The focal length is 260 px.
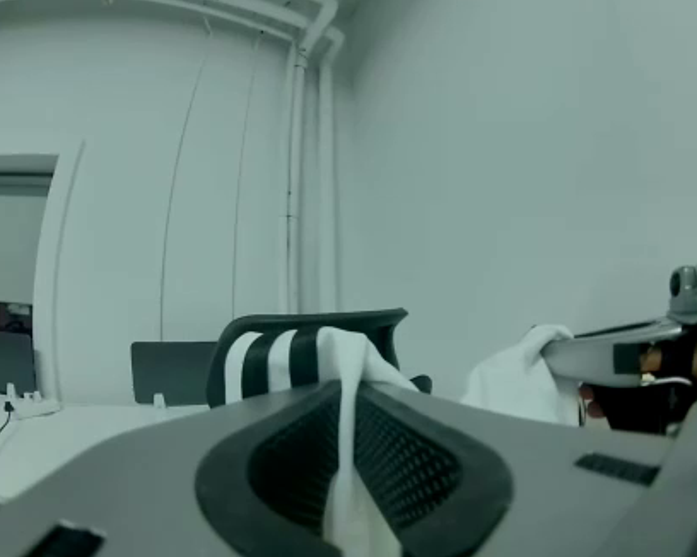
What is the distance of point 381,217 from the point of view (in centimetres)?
129.6

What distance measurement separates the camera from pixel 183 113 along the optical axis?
3.220 feet

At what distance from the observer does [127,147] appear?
853 millimetres

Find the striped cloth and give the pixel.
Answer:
(265, 357)

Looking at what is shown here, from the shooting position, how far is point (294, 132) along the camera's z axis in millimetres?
1208

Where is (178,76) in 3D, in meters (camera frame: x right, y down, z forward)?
(-0.895, -1.037, 0.959)

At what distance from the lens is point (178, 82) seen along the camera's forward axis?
37.83 inches

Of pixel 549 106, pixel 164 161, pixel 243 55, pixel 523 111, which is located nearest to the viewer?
pixel 549 106

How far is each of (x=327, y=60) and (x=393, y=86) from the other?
22.54 inches

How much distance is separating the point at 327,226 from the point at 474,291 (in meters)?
0.745

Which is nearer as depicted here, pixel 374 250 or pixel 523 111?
pixel 523 111

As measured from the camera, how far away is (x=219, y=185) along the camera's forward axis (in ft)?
3.505

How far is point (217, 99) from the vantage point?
1069 millimetres

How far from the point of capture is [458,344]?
921 mm

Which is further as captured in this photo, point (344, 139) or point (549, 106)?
point (344, 139)

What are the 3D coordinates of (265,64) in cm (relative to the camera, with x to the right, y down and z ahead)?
(-50.4, -128.1, 120.8)

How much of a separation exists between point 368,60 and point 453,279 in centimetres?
151.9

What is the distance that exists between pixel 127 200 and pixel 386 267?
1228 millimetres
